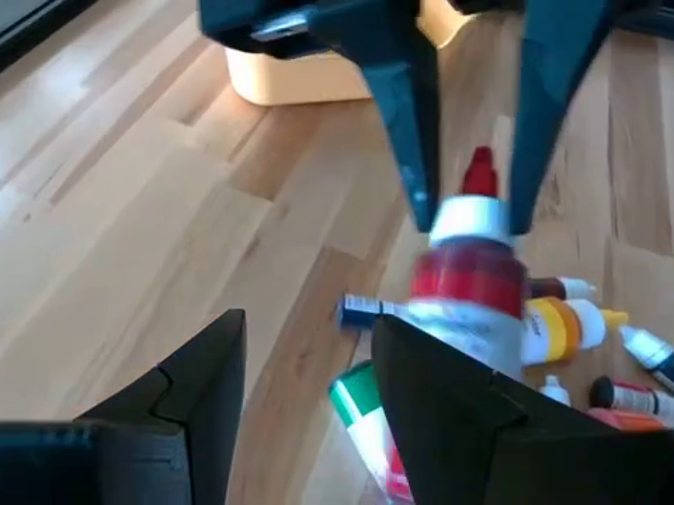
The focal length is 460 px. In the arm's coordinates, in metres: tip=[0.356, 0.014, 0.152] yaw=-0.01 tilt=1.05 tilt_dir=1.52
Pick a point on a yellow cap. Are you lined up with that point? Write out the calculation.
Yellow cap: pixel (615, 316)
Going straight down, the gripper lands at: (279, 484)
Error right in the picture ≈ 0.202 m
Error up in the picture ≈ 0.090 m
Picture right, in the arm's axes = (cos(yaw), sin(yaw)) = (cos(-0.01), sin(-0.01)) = (1.000, -0.010)
Picture up, in the arm's axes = (-sin(yaw), cos(yaw)) = (0.010, 1.000)
Move = error right · picture right + error up · picture up = 0.202 · (1.000, -0.010) + 0.090 · (0.010, 1.000) = (0.203, 0.088) m
Target = tip + move = (0.356, 0.014) + (0.203, 0.088) = (0.559, 0.102) m
Distance to move = √(0.203² + 0.088²) = 0.221 m
Lined up (within 0.02 m)? 0.221 ≥ 0.02, so no
